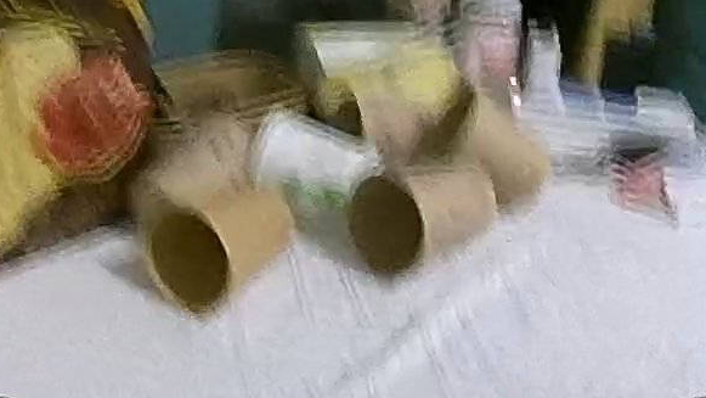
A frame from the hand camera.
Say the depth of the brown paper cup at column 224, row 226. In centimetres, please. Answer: Its depth is about 42.1 cm.
